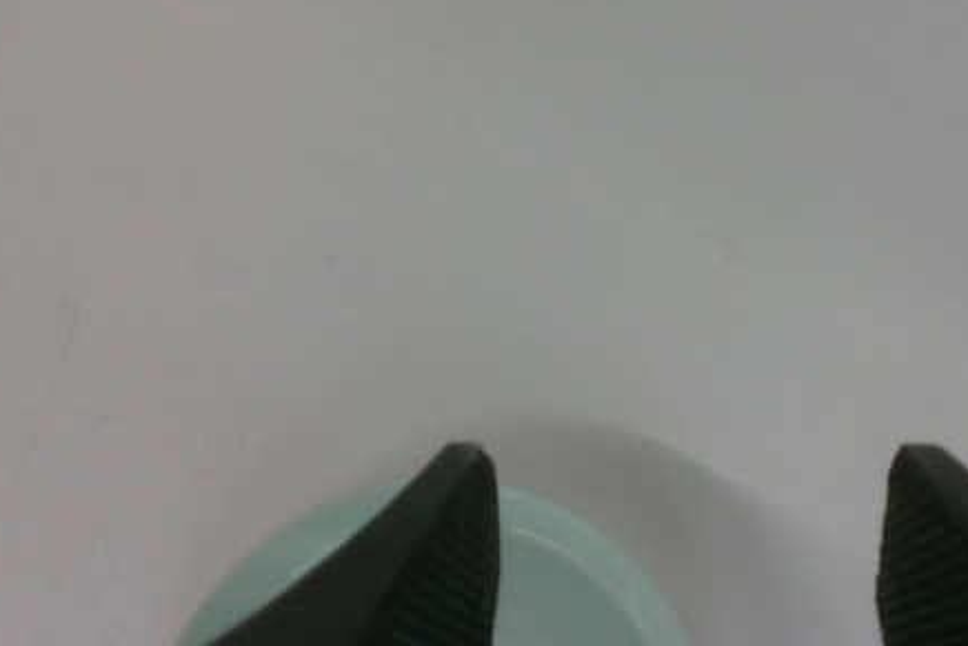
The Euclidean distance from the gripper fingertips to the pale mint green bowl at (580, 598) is 20 cm.
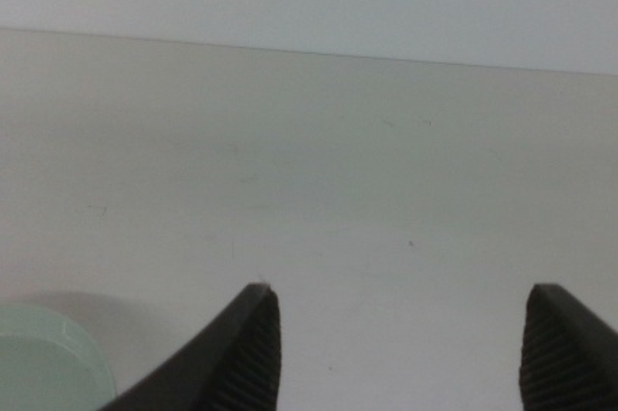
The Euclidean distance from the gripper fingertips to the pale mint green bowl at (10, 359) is 35 cm.
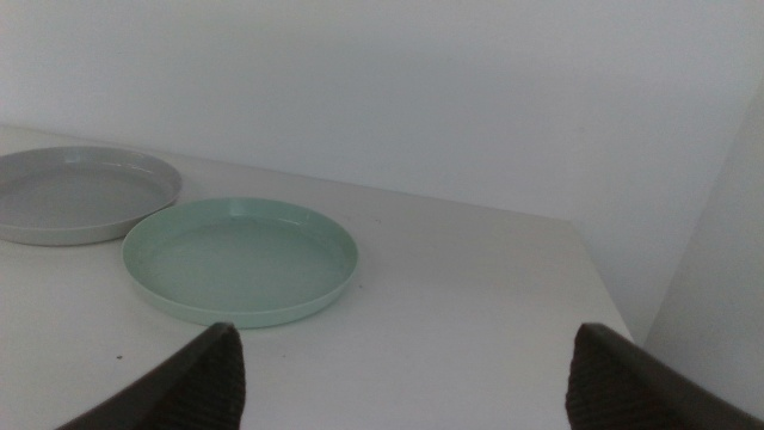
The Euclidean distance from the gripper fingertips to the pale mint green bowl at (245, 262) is 35 cm.
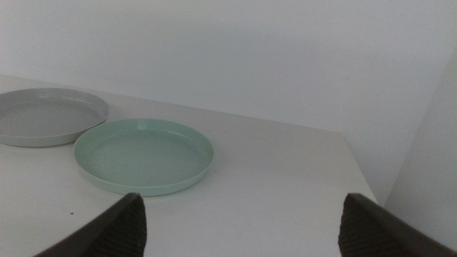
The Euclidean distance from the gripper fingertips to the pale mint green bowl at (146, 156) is 36 cm.
